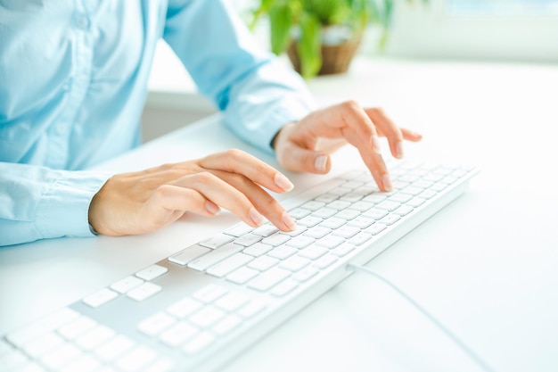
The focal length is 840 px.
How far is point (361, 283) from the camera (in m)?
0.397
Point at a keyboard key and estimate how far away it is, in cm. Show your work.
Position in the image: (42, 326)
Edges: (9, 341), (76, 311)
Size in the image = sqrt((76 - 9)^2 + (341 - 311)^2) = 73 px
Real size: about 3.1 cm
Depth = focal length * real size / size in the image = 840 * 3.1 / 73 = 35.7 cm
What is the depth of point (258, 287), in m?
0.371
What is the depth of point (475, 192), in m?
0.498
